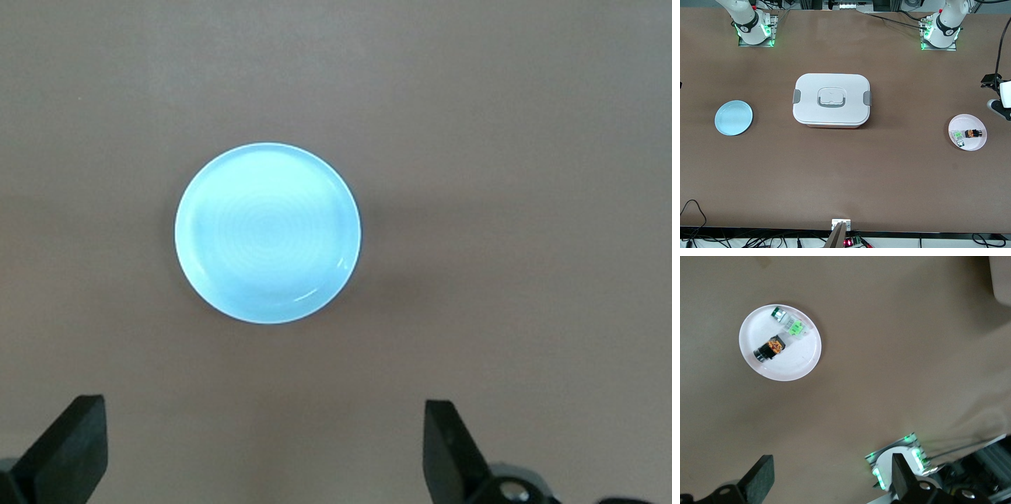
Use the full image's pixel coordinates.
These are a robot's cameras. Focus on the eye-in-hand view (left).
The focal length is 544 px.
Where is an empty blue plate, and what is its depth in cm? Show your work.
Pixel: (269, 236)
Opposite edges: (202, 167), (332, 297)
Span in pixels = sqrt((332 - 202)^2 + (297 - 167)^2) = 184 px
Real span ≈ 18.5 cm
Distance from the camera = focal length * real span / span in pixels = 544 * 18.5 / 184 = 54.7 cm
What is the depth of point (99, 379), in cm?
58.0
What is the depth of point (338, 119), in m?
0.540
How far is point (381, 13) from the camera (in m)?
0.524
